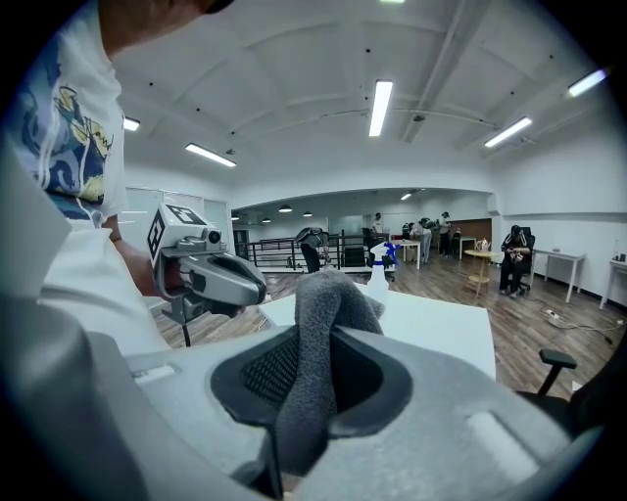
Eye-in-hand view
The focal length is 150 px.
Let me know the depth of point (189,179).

About 2.76 m

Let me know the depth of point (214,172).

About 3.39 m

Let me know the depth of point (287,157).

About 3.51 m

